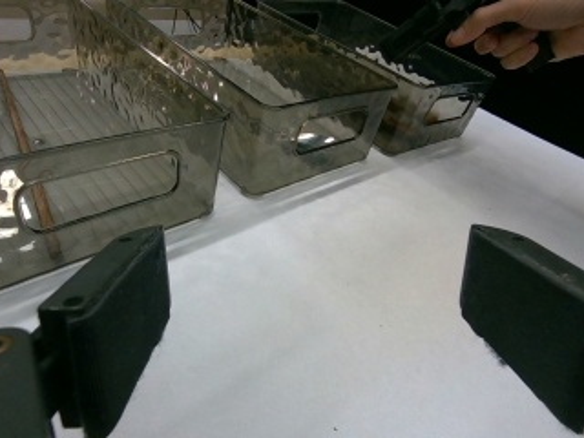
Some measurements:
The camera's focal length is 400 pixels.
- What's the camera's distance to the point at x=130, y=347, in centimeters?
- 7.6 cm
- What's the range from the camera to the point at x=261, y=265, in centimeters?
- 25.4 cm
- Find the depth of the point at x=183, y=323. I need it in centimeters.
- 20.8 cm
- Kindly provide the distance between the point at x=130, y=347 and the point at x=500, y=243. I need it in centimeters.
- 8.1 cm
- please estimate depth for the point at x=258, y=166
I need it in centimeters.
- 28.6 cm
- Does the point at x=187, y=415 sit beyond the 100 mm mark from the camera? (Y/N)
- Y
